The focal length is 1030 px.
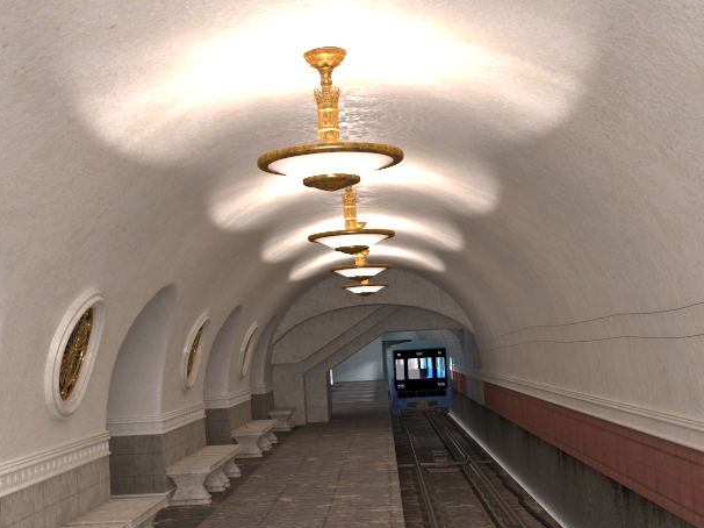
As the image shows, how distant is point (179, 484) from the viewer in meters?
13.7

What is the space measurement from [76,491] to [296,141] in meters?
3.95

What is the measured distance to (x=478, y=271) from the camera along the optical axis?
18.1 metres

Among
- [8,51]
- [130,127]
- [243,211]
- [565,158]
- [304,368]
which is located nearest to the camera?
[8,51]

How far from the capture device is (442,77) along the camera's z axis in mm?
7598

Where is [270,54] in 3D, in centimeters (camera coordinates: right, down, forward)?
(-55, -141, 700)

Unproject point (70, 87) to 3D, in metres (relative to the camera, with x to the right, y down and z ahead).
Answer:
(-1.64, -1.02, 6.01)

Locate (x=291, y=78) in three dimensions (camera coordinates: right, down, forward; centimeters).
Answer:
(-45, -137, 770)

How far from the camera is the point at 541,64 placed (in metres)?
6.56

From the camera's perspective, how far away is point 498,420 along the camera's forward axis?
2456cm

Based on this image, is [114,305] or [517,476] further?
[517,476]

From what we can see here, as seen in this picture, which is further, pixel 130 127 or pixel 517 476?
pixel 517 476

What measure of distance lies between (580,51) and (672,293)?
3.05 metres

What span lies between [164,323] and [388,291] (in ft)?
43.7

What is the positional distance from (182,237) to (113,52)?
5385 millimetres

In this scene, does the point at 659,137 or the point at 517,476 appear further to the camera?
the point at 517,476

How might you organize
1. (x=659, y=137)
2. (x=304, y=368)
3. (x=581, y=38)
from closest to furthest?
(x=581, y=38) < (x=659, y=137) < (x=304, y=368)

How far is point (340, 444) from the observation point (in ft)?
69.7

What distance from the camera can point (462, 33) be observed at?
21.3ft

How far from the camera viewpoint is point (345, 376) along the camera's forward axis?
6374 centimetres

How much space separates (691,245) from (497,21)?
237cm

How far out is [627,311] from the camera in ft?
33.0

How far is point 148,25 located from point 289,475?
11628mm
